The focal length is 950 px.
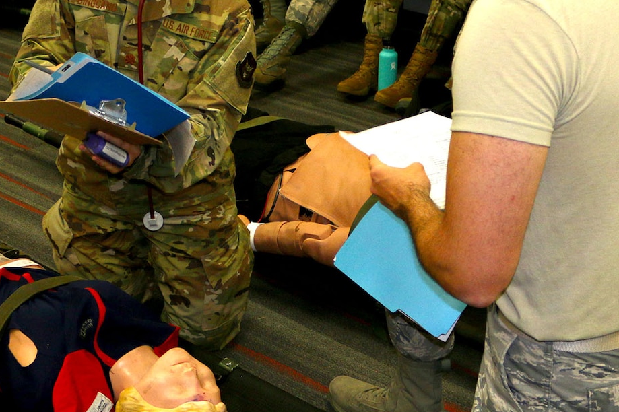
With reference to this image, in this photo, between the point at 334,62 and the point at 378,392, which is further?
the point at 334,62

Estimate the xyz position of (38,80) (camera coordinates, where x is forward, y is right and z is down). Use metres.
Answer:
(2.13, -0.62, -0.29)

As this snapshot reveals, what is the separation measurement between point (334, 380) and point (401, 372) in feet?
1.01

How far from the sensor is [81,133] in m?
2.31

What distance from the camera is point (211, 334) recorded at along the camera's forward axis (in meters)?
2.80

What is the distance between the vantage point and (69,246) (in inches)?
109

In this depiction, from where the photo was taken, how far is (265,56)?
15.5 feet

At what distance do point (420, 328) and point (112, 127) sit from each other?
824 mm

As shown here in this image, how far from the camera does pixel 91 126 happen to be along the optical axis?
216 centimetres

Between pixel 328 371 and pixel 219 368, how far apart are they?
43 cm

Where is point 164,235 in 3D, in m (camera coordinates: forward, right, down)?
(2.71, -0.42, 0.08)

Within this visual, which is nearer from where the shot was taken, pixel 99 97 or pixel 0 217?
pixel 99 97

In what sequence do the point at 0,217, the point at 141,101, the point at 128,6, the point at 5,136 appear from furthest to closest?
the point at 5,136
the point at 0,217
the point at 128,6
the point at 141,101

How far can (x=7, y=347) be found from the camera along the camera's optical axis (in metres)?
2.25

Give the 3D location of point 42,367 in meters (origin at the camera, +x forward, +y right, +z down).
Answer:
(2.19, -0.62, 0.38)

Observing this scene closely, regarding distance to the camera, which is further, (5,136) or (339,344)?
(5,136)

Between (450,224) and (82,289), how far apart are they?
3.96ft

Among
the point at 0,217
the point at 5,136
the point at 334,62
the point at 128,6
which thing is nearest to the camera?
the point at 128,6

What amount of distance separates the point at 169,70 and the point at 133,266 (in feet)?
2.10

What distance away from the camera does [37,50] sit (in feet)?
8.13

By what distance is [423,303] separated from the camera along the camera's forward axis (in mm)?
1760

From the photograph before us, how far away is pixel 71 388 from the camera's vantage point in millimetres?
2144

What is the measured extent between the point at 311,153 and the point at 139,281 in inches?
26.2
